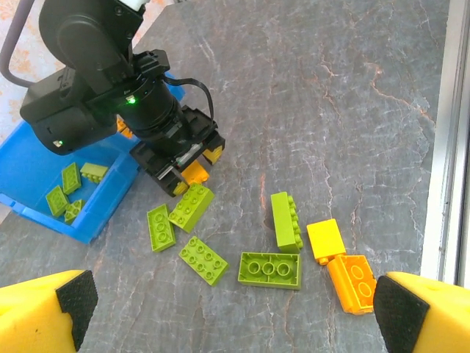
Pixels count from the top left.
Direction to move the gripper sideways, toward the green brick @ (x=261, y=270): right.
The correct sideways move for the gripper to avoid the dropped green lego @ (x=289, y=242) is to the left.
